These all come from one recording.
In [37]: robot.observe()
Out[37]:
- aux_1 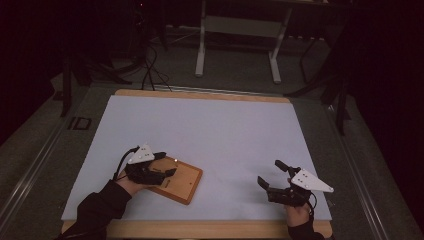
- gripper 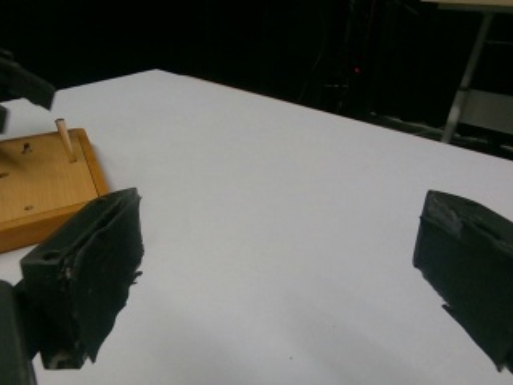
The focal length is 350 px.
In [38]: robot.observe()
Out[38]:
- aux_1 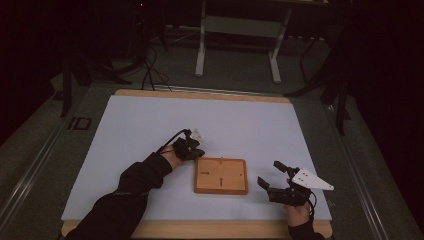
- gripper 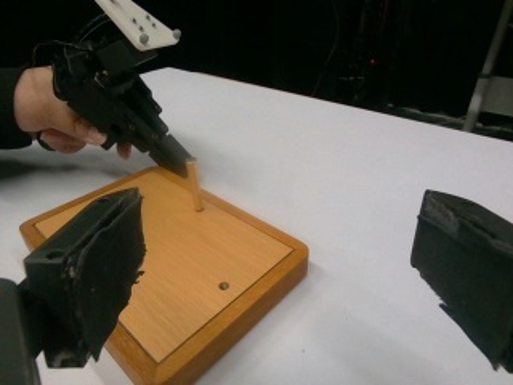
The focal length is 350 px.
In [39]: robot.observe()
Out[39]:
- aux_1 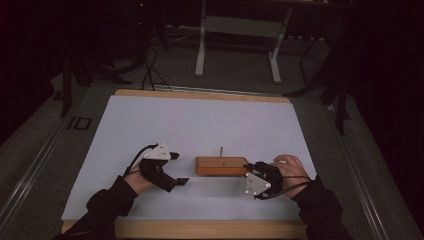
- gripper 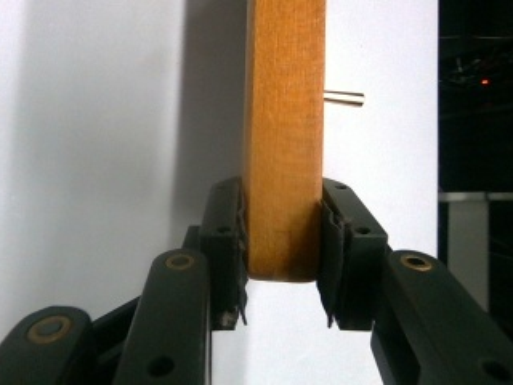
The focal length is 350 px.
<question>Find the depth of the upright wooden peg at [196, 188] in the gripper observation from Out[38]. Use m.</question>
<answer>0.254</answer>
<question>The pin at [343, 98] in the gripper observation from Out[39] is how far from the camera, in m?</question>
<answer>0.281</answer>
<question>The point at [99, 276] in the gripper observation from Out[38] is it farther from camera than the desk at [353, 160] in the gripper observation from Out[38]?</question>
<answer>No</answer>
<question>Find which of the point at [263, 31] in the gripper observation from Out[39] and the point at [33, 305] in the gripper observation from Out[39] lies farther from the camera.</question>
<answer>point at [33, 305] in the gripper observation from Out[39]</answer>
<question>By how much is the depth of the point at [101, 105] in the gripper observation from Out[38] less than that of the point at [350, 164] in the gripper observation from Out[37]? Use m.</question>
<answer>0.113</answer>
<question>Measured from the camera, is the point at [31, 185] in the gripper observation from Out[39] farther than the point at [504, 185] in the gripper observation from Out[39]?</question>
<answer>No</answer>
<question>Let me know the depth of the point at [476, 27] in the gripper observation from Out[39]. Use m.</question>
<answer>1.321</answer>
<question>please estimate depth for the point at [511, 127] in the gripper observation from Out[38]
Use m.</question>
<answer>1.713</answer>
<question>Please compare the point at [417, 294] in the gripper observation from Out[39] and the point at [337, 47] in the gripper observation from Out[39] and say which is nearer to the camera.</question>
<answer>point at [417, 294] in the gripper observation from Out[39]</answer>
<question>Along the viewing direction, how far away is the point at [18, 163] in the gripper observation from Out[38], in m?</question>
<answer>0.372</answer>
